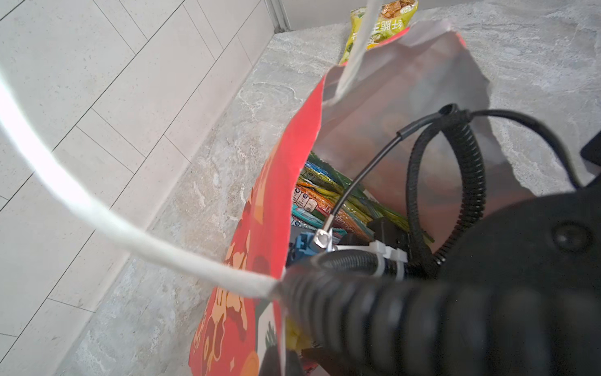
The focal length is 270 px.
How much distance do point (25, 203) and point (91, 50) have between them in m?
0.248

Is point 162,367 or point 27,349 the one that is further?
point 27,349

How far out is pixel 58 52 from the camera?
1.286 feet

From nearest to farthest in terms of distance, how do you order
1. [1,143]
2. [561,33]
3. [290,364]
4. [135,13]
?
[290,364] → [1,143] → [561,33] → [135,13]

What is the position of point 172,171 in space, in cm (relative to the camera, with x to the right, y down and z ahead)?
(-28.4, -3.3, 58.1)

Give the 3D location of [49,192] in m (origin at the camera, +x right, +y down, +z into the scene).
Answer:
(-0.396, 0.006, 0.396)

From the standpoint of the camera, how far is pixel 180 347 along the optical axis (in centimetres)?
36.0

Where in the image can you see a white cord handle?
(26, 129)

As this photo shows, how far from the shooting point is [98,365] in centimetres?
38.4

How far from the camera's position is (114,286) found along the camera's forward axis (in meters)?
0.462

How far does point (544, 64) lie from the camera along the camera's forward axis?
1.415 feet

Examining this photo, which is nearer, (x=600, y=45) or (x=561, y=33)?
(x=600, y=45)

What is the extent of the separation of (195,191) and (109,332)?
0.262 meters

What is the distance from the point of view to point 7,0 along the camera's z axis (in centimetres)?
34.0

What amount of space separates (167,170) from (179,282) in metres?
0.252

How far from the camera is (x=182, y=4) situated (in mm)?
559

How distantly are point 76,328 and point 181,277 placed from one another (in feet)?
0.737

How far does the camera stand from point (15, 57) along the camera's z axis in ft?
1.151
